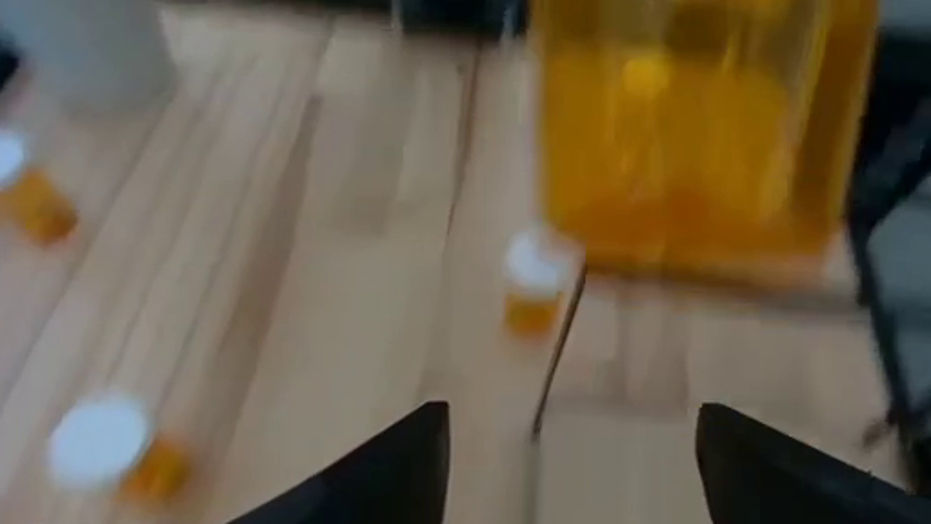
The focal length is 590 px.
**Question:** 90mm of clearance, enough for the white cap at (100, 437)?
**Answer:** yes

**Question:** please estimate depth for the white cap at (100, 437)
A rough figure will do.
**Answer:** 297mm

